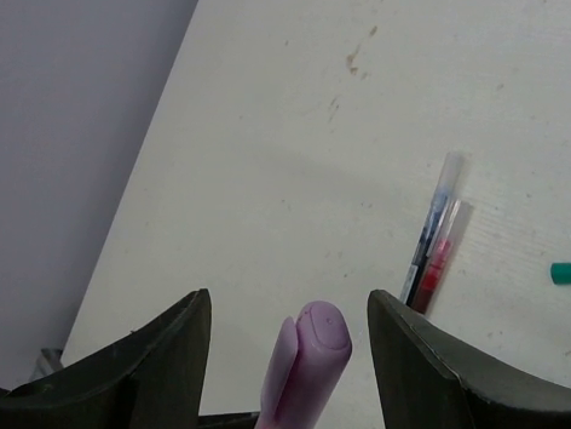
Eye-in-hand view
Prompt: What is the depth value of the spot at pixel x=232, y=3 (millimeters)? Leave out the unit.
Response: 575

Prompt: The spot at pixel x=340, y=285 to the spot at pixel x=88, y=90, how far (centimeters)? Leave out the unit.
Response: 43.3

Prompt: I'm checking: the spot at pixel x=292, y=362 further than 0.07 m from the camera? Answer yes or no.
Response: yes

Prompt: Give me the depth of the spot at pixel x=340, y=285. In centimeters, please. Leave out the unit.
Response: 37.7

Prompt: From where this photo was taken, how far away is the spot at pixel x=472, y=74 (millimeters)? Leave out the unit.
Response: 346

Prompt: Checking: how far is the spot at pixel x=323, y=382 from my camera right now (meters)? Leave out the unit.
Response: 0.134

